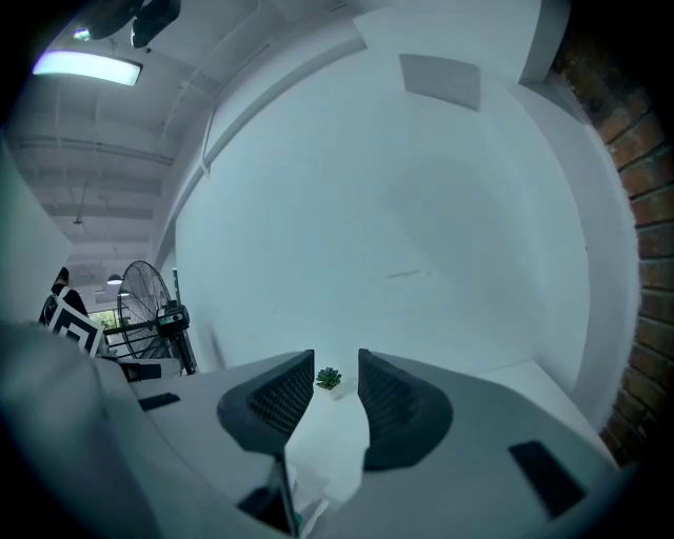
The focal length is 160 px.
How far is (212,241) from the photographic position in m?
0.796

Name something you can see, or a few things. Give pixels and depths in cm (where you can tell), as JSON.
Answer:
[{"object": "pack", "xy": [304, 492]}, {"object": "small green plant", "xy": [329, 378], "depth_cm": 37.1}]

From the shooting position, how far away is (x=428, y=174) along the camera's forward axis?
0.329m

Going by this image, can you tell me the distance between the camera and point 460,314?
315 millimetres

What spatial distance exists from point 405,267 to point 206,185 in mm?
1345

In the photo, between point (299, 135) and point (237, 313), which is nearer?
point (299, 135)

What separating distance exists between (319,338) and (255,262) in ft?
1.298

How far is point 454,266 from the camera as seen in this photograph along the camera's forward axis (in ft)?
1.048

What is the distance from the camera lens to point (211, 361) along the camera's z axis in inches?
37.53

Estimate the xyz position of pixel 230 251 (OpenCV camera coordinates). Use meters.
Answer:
(-0.533, -0.109, 0.698)

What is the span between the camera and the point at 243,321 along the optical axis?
26.48 inches

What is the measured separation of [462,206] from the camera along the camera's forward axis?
301mm

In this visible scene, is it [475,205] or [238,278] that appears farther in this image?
[238,278]

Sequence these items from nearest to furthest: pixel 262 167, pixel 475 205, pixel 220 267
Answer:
1. pixel 475 205
2. pixel 262 167
3. pixel 220 267

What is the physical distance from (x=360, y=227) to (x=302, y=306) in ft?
1.005

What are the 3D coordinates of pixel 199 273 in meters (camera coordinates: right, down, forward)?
(-0.968, 0.001, 0.911)

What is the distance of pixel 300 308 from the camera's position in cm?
51.4

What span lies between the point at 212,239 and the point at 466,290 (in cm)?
117.5
